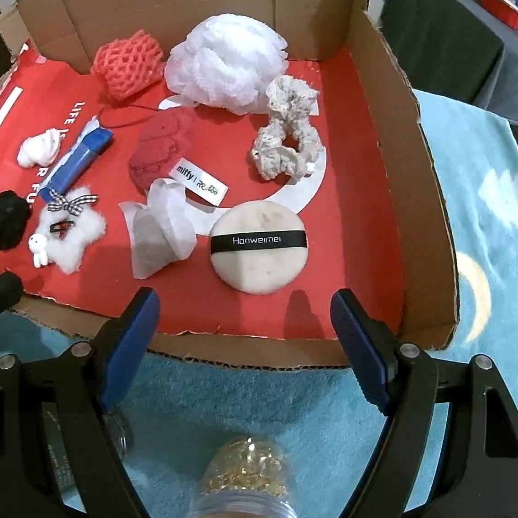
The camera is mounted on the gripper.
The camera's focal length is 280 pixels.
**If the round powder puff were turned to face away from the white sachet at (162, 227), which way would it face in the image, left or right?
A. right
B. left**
A

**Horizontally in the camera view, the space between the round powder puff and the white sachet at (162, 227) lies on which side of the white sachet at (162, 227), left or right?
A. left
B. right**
B

